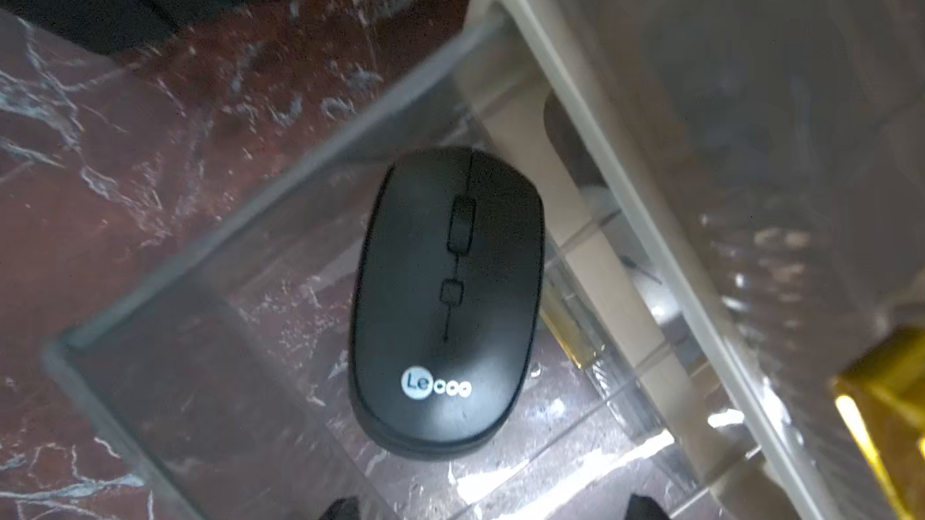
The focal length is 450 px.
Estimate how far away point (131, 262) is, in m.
0.221
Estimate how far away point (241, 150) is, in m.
0.226
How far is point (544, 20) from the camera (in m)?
0.085
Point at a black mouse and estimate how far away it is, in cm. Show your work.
Pixel: (446, 301)
Endpoints: (356, 289), (535, 318)
Apparent size = sqrt((535 - 356)**2 + (318 - 289)**2) = 181 px
True size ~ 5.5 cm
Depth = focal length * true size / apparent size = 450 * 5.5 / 181 = 13.7 cm
